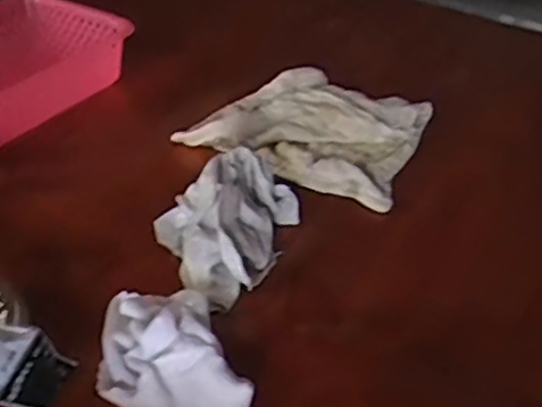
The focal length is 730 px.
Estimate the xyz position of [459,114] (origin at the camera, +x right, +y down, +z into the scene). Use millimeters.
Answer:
(225, -106, 871)

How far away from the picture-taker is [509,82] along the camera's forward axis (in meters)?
0.80

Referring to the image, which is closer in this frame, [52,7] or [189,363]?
[189,363]

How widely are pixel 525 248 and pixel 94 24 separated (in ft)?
2.27

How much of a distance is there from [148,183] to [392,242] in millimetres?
260

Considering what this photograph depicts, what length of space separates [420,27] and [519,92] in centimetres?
13.7

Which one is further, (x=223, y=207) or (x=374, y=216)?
(x=374, y=216)

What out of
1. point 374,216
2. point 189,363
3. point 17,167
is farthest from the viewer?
point 17,167

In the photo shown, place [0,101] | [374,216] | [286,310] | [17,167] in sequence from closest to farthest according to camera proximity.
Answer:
[286,310] → [374,216] → [17,167] → [0,101]

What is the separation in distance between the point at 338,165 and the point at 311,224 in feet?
0.26

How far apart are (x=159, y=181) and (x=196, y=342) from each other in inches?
10.52

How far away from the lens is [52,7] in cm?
95.3

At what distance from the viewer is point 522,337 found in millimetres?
657

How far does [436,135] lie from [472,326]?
0.33m

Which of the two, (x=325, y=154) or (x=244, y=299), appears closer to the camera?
(x=244, y=299)

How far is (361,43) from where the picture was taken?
94.4cm

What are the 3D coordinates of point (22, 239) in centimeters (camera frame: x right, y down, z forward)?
(-25.0, 3.6, 72.7)

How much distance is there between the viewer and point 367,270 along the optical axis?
0.68m

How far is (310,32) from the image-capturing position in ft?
3.39

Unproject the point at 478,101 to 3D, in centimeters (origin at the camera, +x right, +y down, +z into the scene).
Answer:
(23.9, -11.7, 83.7)

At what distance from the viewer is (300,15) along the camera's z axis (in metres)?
1.04

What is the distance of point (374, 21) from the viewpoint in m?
0.90

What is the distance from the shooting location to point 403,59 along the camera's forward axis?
869 mm
